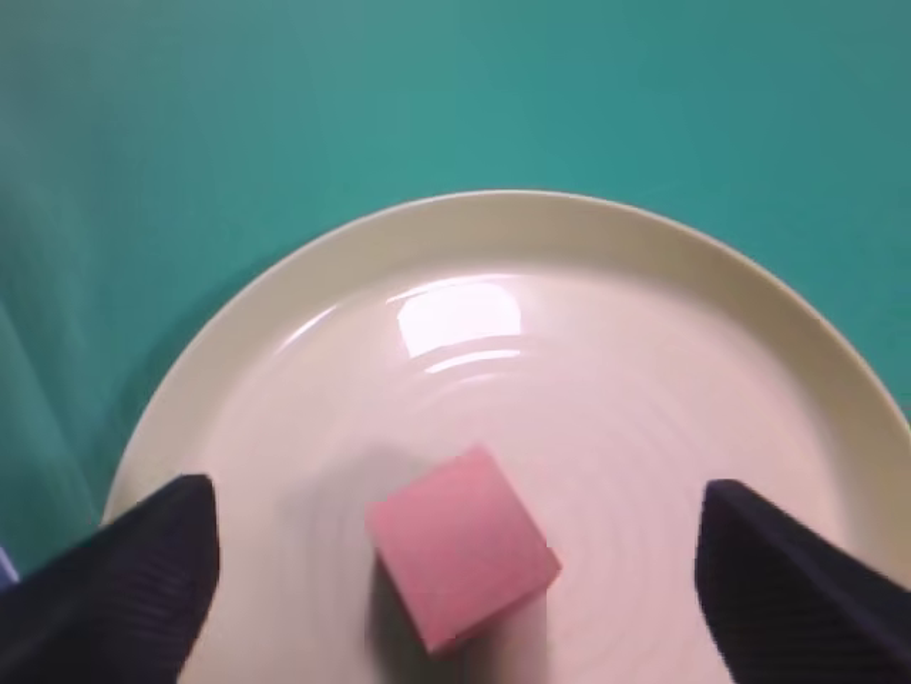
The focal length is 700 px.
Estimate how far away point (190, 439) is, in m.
0.18
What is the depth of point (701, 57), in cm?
26.4
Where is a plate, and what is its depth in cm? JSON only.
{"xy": [642, 285], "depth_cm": 20.5}
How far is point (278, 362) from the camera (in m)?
0.19
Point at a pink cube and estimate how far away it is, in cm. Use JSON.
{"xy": [460, 546], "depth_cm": 13.9}
